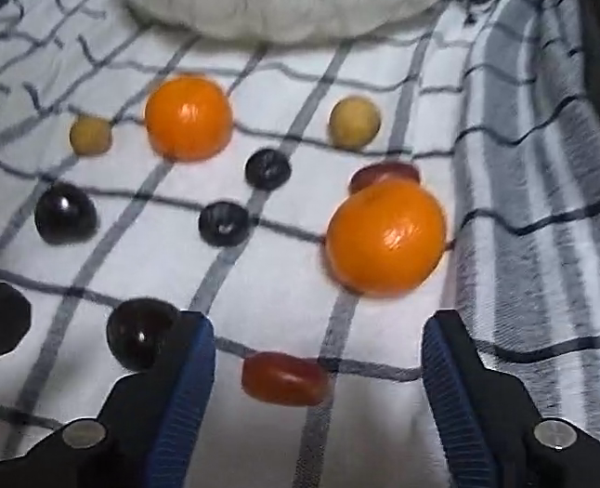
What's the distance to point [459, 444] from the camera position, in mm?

around 93 mm

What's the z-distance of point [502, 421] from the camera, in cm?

around 8.5 cm

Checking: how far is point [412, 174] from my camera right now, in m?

around 0.254 m

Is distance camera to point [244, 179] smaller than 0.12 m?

no

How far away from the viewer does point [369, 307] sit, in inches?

around 8.6 in

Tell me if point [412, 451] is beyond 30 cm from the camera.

no

